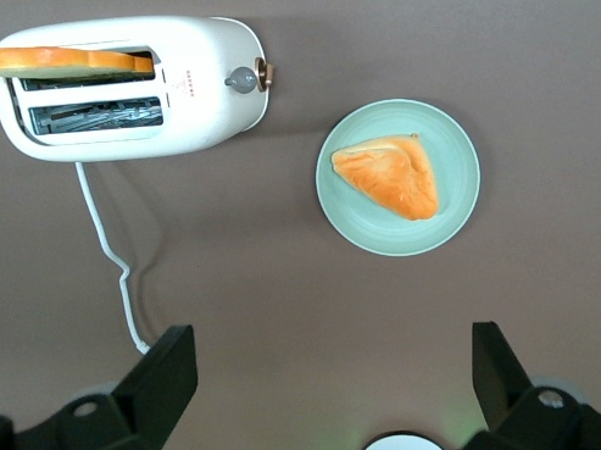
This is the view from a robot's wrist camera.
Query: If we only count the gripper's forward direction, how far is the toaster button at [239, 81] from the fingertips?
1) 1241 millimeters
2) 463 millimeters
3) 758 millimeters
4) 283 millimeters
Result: 4) 283 millimeters
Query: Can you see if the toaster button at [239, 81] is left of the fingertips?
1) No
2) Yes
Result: 2) Yes
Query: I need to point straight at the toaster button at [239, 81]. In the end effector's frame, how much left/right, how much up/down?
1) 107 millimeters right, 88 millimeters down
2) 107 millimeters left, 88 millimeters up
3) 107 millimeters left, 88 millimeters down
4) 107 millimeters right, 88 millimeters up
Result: 2) 107 millimeters left, 88 millimeters up
